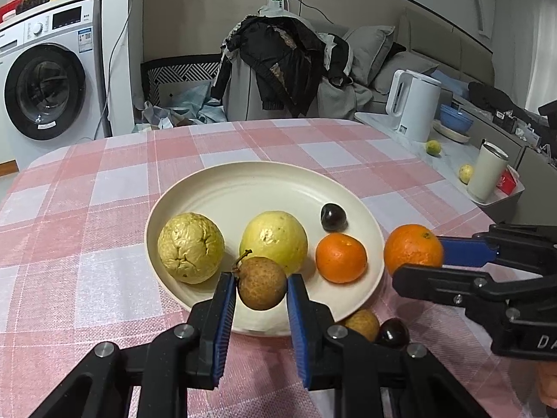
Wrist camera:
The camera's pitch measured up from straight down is 52°.
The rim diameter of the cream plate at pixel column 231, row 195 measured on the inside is 0.188 m.
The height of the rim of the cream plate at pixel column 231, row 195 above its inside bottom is 0.022 m.
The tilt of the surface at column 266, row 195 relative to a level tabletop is 7°.
